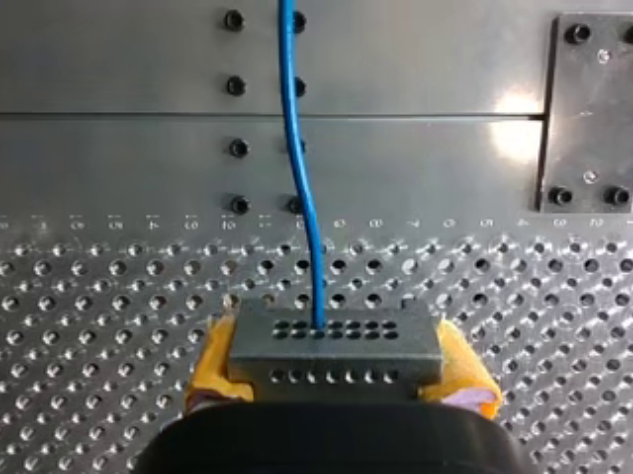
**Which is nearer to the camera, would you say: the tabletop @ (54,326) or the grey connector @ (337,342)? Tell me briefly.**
Should be the grey connector.

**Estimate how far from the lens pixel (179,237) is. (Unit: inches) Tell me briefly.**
Estimated at 12.7 inches.

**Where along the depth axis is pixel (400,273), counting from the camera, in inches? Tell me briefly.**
About 12.9 inches from the camera.

